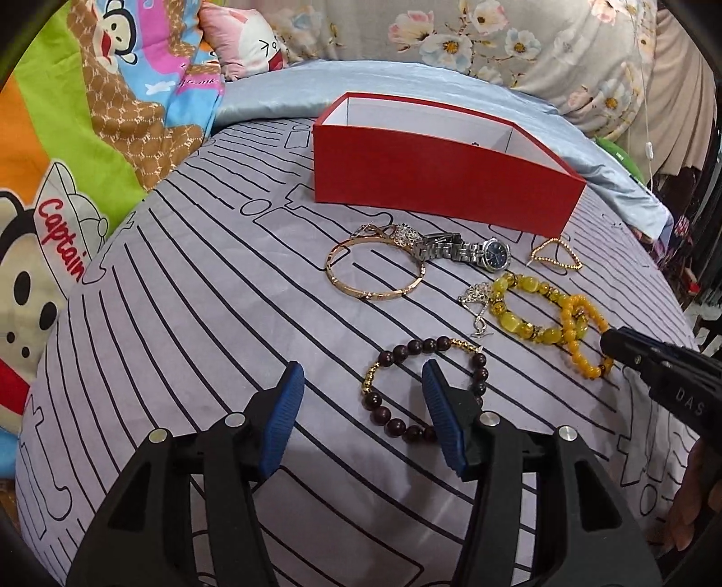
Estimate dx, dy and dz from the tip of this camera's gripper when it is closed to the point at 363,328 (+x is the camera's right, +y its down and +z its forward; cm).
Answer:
(0.2, -1.6, 1.4)

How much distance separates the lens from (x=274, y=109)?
36.0 cm

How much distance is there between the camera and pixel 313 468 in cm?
9.7

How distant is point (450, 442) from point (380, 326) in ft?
0.263

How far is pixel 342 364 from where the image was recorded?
0.429 feet

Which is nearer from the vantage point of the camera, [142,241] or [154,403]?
[154,403]

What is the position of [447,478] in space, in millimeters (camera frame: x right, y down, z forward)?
(37, 79, 95)

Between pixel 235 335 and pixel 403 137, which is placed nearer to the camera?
pixel 235 335

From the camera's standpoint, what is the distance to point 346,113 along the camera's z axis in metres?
0.301

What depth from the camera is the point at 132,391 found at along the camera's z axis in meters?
0.105

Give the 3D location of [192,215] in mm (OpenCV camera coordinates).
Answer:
(-144, -67, 199)

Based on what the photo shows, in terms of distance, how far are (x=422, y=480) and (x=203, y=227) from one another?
0.718 feet

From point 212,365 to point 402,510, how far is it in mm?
112

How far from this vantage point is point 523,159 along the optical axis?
16.1 centimetres

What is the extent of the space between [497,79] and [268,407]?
1.391 meters

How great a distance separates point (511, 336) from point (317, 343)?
111mm

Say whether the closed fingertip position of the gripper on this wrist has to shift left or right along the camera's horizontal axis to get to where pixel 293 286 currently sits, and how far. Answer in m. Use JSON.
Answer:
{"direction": "left", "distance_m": 0.040}

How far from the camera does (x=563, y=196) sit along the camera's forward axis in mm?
176

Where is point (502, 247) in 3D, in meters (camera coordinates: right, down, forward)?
(0.100, -0.033, 0.178)

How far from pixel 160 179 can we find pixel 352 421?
41.4 centimetres

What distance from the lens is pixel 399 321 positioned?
14.9 cm

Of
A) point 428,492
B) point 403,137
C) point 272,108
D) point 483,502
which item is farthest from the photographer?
point 272,108

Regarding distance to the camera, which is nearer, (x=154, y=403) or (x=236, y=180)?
(x=154, y=403)

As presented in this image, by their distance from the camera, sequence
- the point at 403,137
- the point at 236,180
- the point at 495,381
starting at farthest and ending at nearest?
the point at 236,180 → the point at 403,137 → the point at 495,381

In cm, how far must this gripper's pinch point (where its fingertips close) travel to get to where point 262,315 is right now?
6.0

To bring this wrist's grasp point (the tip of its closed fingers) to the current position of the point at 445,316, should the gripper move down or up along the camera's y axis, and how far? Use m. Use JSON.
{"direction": "up", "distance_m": 0.022}

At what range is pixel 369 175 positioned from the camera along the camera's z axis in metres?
0.192
